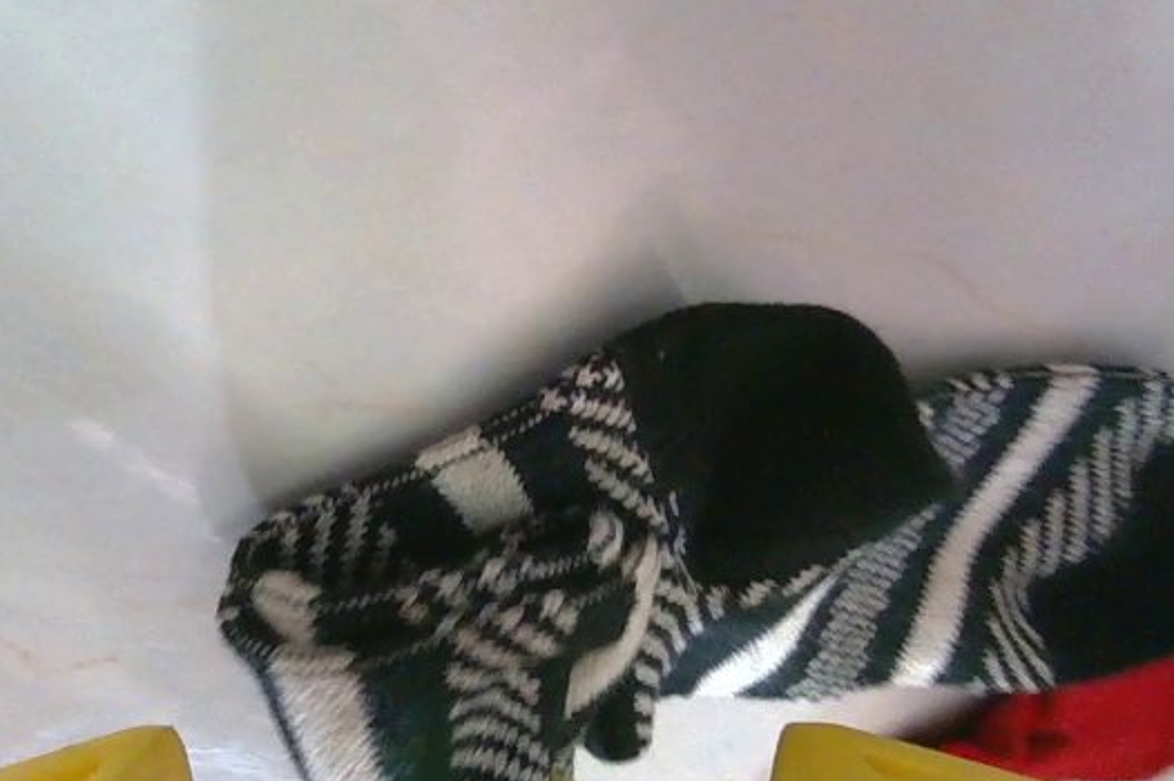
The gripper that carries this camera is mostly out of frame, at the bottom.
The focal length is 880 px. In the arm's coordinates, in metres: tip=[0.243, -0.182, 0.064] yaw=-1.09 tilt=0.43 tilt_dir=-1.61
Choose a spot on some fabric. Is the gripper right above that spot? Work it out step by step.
Fabric: pixel (728, 509)
Spot straight below the gripper: (428, 656)
Offset right in the picture ≈ 0.050 m
Offset up in the picture ≈ -0.001 m
Picture right, in the arm's axes = (cos(yaw), sin(yaw)) = (cos(-1.09), sin(-1.09)) = (0.462, -0.887)
Picture up, in the arm's axes = (-sin(yaw), cos(yaw)) = (0.887, 0.462)
Move = offset right × picture right + offset up × picture up = 0.050 × (0.462, -0.887) + (-0.001) × (0.887, 0.462) = (0.022, -0.045) m
Target = tip + move = (0.243, -0.182) + (0.022, -0.045) = (0.265, -0.227) m
Length of the move = √(0.022² + (-0.045)²) = 0.050 m
Lined up (within 0.02 m)? 0.050 ≥ 0.02, so no
